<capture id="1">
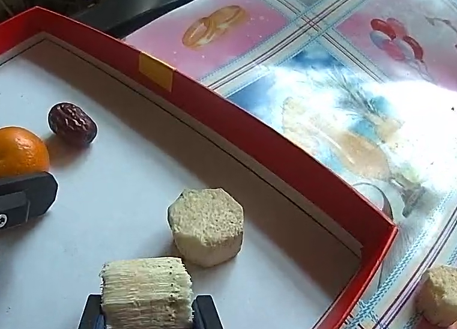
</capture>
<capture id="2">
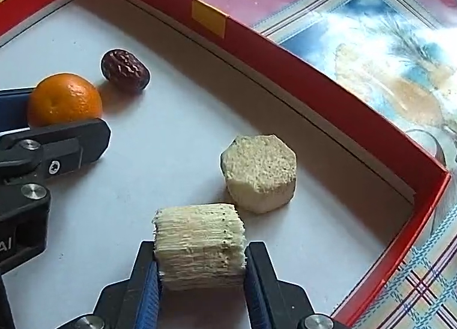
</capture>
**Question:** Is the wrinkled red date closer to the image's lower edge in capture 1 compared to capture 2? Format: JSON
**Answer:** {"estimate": "yes"}

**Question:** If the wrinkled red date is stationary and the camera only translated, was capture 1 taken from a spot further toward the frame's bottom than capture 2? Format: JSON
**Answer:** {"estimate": "no"}

